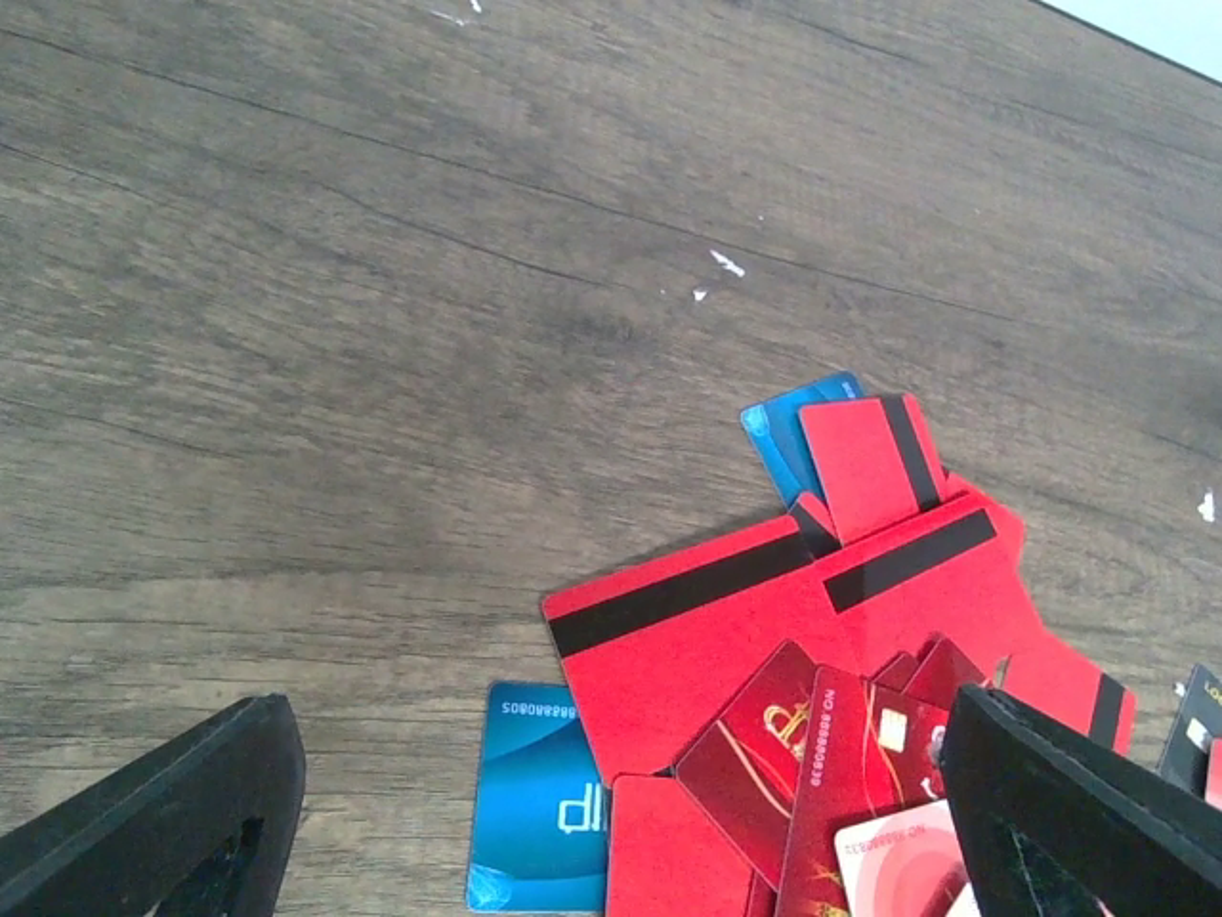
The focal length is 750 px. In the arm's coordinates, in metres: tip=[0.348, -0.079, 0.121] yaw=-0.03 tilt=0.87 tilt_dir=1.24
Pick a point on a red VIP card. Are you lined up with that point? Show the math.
Red VIP card: at (673, 868)
Where the gripper would land, going straight down: (483, 753)
Gap right in the picture ≈ 0.051 m
Gap up in the picture ≈ -0.027 m
Picture right, in the arm's axes = (cos(yaw), sin(yaw)) = (cos(-0.03), sin(-0.03)) = (1.000, -0.030)
Picture up, in the arm's axes = (-sin(yaw), cos(yaw)) = (0.030, 1.000)
Move = gap right * picture right + gap up * picture up = 0.051 * (1.000, -0.030) + (-0.027) * (0.030, 1.000) = (0.050, -0.029) m
Goal = tip + move = (0.348, -0.079) + (0.050, -0.029) = (0.398, -0.108) m
Distance to move = sqrt(0.050^2 + (-0.029)^2) = 0.058 m
Lined up (within 0.02 m)? 0.058 >= 0.02, so no
